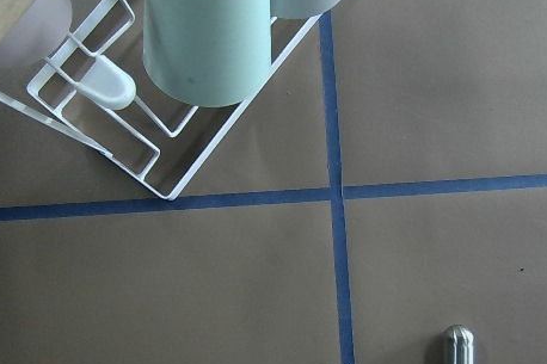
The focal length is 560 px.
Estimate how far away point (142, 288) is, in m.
0.404
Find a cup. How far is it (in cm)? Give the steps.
Location: (207, 48)
Opposite edges: (143, 19), (269, 19)
Span in pixels = 269 − 143 = 126 px
True span ≈ 6.5 cm
Distance from the camera = focal length × true span / span in pixels = 560 × 6.5 / 126 = 28.9 cm
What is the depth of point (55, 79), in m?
0.408
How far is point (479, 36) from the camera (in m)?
0.429
